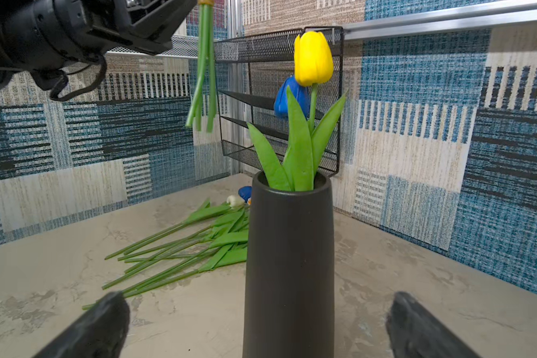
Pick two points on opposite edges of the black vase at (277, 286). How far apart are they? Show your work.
True span ≈ 8.0 cm
Edge pixels: (246, 286), (333, 287)
Apparent span = sqrt((333 - 246)^2 + (287 - 286)^2) = 87 px
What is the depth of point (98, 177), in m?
0.699
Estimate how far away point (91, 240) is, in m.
0.547
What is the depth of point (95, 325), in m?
0.079
